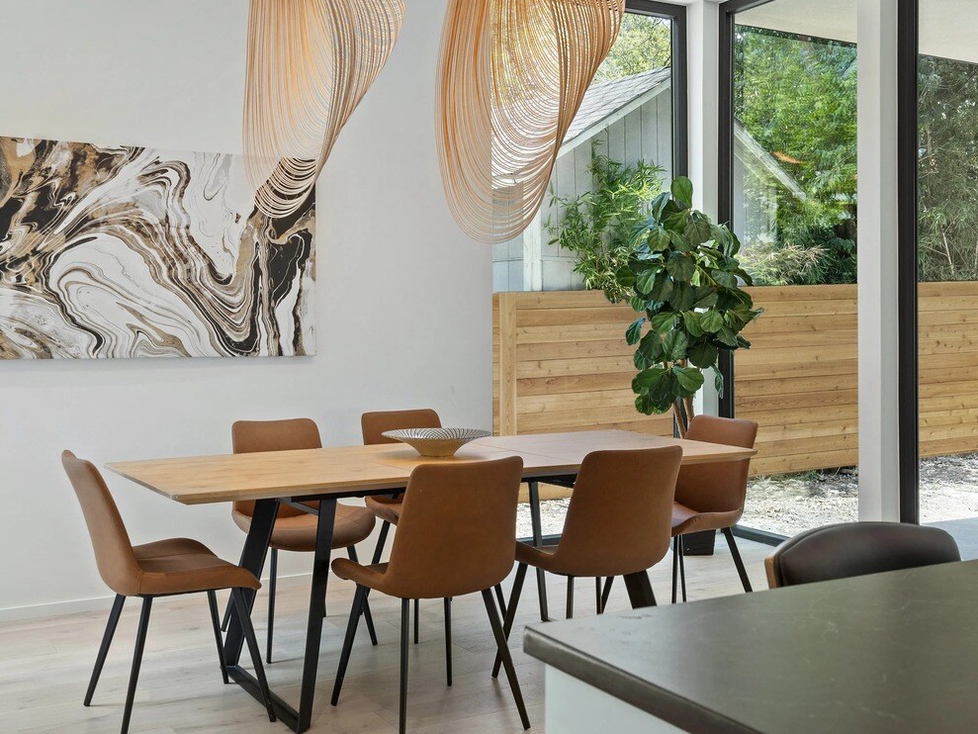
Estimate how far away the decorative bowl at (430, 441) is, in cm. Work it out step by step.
Endpoints: (383, 435), (490, 435)
Real size: about 39.3 cm
Size in the image = 490 - 383 = 107 px
Focal length: about 1050 px
Distance = focal length * real size / size in the image = 1050 * 39.3 / 107 = 385.7 cm
